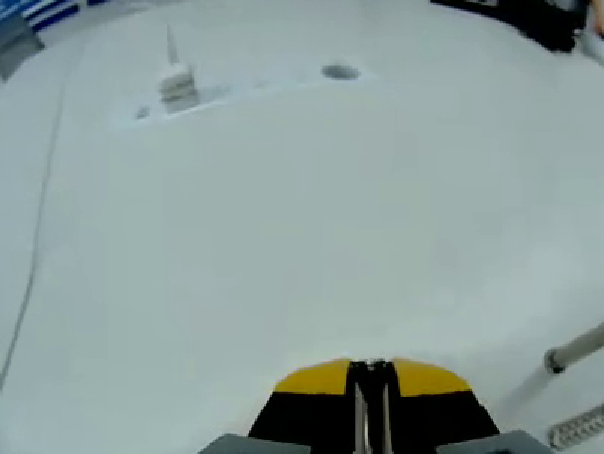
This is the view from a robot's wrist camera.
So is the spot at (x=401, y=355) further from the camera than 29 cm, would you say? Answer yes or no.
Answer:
No
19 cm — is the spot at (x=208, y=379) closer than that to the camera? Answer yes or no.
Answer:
Yes
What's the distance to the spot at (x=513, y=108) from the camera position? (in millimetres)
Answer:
Maybe 291 mm.
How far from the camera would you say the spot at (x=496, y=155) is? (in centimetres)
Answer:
Depth: 23.6 cm.
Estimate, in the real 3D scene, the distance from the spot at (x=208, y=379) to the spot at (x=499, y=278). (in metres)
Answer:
It comes to 0.174 m.
